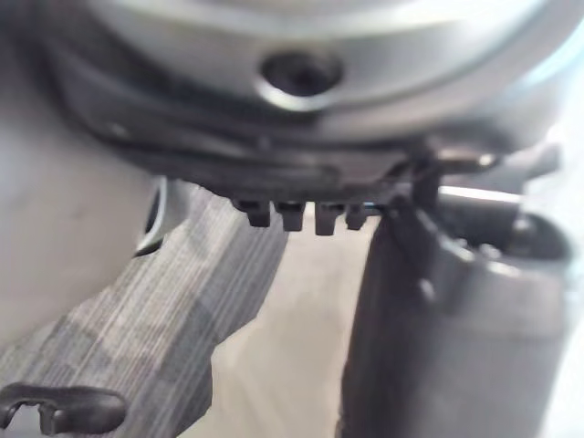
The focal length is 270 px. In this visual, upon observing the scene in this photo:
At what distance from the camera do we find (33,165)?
72 mm

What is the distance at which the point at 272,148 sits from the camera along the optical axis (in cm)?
5.5

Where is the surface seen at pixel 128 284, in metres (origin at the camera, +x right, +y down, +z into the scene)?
(-0.339, 0.098, 0.523)

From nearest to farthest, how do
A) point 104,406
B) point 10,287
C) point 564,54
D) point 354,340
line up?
point 564,54 → point 354,340 → point 10,287 → point 104,406

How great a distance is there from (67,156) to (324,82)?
78 mm

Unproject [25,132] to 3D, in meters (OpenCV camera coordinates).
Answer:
(-0.070, -0.025, 0.067)

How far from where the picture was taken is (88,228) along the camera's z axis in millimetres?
101

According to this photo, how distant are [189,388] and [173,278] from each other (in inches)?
9.17

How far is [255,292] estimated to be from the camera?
615mm

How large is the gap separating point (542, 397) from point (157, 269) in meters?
0.600

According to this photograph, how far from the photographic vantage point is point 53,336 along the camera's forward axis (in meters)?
0.482

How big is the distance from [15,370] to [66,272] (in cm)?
58.8

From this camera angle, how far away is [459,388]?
0.048 m

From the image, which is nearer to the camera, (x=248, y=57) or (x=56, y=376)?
(x=248, y=57)

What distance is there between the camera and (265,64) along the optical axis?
0.145 ft

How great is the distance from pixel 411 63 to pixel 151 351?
648mm

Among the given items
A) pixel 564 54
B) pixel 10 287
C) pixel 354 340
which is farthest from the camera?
pixel 10 287

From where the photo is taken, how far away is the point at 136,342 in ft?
1.743

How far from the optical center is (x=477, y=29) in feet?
0.125

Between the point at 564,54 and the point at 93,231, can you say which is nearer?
the point at 564,54

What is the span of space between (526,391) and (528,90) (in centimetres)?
4.9

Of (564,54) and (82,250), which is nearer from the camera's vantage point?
(564,54)

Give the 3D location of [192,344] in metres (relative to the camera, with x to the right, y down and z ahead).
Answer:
(-0.235, 0.232, 0.569)
